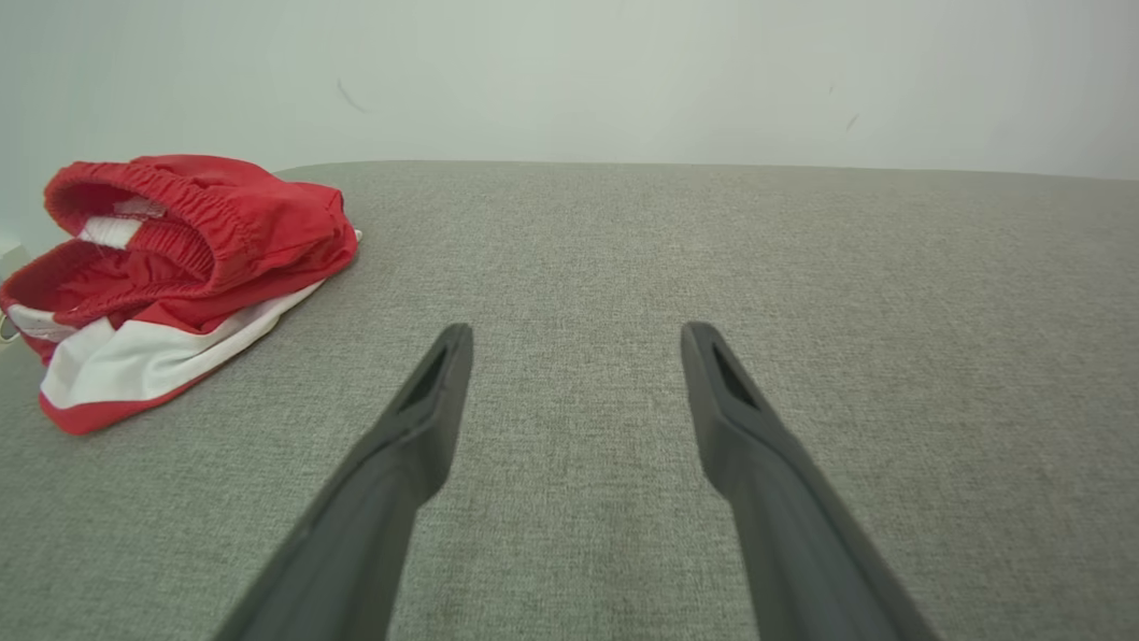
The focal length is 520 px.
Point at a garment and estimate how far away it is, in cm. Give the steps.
Location: (210, 241)
Edge pixels: (133, 160), (218, 365)
Size in pixels = √((218 - 133)² + (365 - 160)²) = 222 px
Real size ≈ 8.6 cm
Depth = focal length × real size / size in pixels = 520 × 8.6 / 222 = 20.1 cm
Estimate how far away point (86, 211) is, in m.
0.19
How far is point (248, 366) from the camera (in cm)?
22.3
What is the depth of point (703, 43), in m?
0.52
